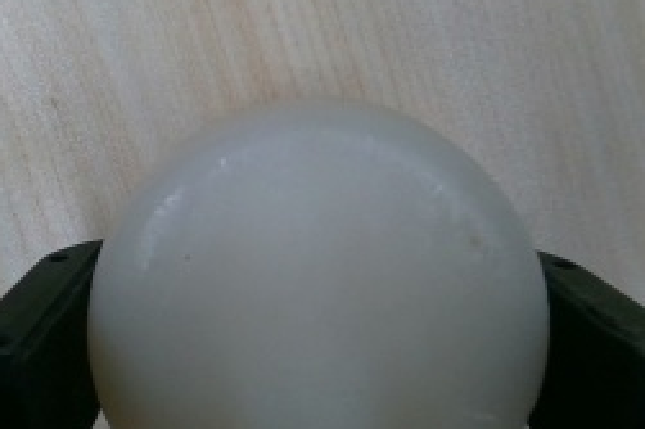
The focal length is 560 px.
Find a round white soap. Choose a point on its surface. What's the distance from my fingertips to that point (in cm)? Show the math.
Where the fingertips would meet: pixel (289, 266), depth ≈ 11.2 cm
Round white soap: pixel (319, 319), depth ≈ 6.9 cm
Forward = object depth − fingertip depth = 6.9 − 11.2 = -4.3 cm
Right of the fingertips ≈ 0.0 cm
Down from the fingertips ≈ 0.4 cm
Total distance = √(forward² + right² + down²) = √((-4.3)² + 0.0² + 0.4²) = 4.3 cm
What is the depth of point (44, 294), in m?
0.076
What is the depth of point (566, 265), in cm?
8.6
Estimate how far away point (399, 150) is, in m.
0.068
